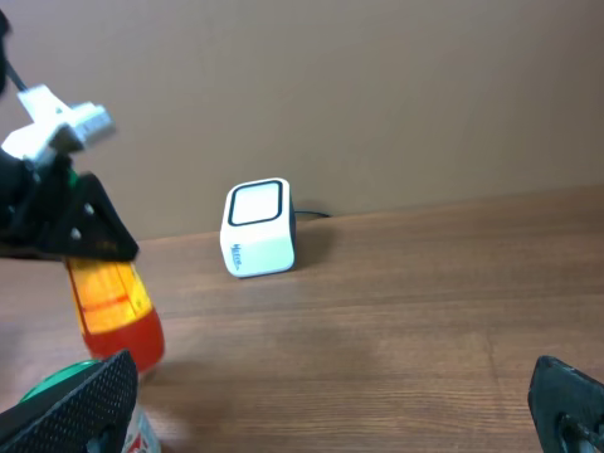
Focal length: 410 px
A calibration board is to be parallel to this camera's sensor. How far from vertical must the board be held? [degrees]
24 deg
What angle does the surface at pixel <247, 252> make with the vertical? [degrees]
4 deg
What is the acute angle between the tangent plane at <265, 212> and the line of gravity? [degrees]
72 deg
